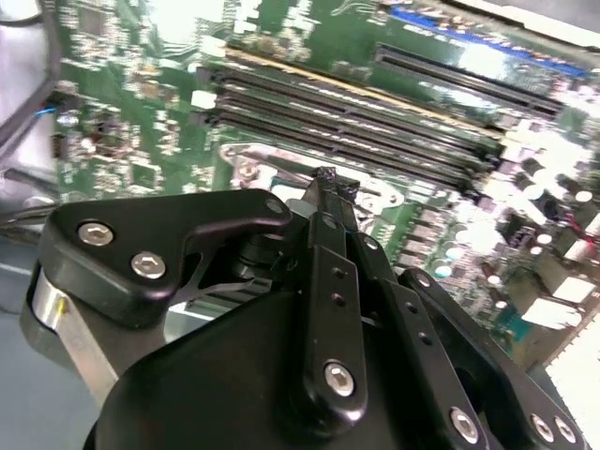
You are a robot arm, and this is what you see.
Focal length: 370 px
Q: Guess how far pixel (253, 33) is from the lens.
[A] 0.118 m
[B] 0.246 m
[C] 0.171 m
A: C
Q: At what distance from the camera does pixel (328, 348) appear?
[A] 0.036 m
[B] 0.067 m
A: B
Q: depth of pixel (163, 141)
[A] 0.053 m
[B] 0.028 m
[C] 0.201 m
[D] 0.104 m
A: C
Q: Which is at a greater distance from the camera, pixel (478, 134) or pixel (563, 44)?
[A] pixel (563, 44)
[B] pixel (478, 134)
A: B
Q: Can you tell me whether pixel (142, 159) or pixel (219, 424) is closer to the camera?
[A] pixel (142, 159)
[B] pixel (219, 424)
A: B
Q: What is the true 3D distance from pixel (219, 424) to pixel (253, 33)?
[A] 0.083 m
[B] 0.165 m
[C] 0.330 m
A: B
